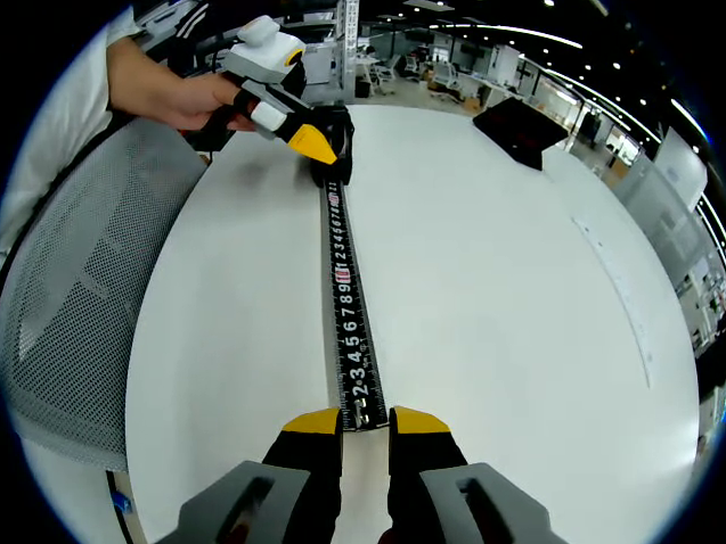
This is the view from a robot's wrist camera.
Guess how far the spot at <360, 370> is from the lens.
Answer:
0.121 m
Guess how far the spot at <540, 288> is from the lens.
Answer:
0.192 m
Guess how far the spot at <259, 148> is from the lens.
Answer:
0.342 m
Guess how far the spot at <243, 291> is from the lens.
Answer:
0.177 m
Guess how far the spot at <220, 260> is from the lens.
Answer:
0.196 m
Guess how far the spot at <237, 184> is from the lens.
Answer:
0.274 m
